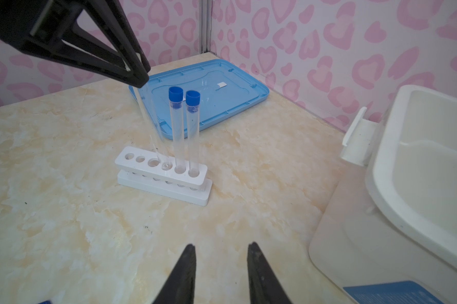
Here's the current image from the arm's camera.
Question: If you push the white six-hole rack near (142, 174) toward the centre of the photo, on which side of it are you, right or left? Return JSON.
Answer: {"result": "left"}

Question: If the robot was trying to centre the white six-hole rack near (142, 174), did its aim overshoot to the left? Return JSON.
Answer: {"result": "no"}

